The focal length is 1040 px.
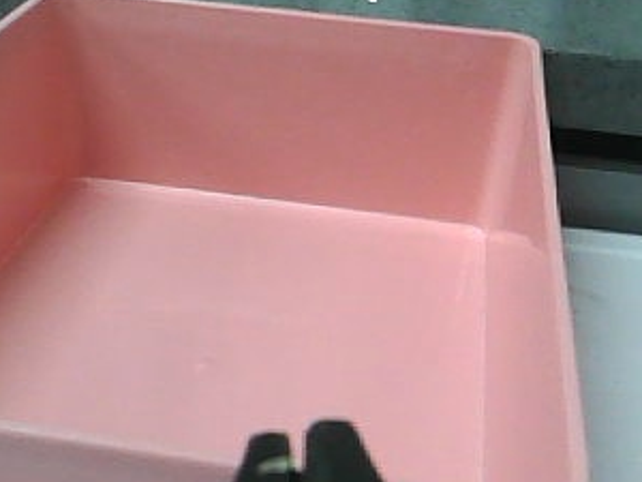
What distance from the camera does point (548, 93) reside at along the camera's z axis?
50.2 cm

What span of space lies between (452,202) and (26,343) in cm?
21.9

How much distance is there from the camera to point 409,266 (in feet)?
1.597

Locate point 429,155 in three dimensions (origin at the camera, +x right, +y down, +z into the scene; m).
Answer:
(0.053, -0.042, 0.510)

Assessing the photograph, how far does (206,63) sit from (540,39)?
16.2 centimetres

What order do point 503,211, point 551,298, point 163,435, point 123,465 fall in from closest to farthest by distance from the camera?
point 123,465
point 551,298
point 163,435
point 503,211

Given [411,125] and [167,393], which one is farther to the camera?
[411,125]

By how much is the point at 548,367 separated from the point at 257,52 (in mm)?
263

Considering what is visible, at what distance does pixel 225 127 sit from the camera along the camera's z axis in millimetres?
519

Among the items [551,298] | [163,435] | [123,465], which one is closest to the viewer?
[123,465]

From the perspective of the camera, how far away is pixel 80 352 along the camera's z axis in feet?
1.337

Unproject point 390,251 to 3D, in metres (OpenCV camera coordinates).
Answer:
(0.033, 0.005, 0.498)

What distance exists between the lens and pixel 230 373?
0.403m

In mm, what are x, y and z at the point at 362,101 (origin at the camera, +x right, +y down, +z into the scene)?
(20, -67, 501)

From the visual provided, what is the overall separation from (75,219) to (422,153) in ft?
0.564

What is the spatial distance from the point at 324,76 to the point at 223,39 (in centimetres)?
5.1

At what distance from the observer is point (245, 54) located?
1.637 ft

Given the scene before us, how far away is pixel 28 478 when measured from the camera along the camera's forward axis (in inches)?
9.37

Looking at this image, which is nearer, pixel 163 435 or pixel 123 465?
pixel 123 465

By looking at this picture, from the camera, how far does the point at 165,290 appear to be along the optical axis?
45.5cm

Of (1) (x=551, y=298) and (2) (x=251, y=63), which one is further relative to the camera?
(2) (x=251, y=63)

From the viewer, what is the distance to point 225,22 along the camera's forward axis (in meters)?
0.492

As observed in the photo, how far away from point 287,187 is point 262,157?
20 millimetres
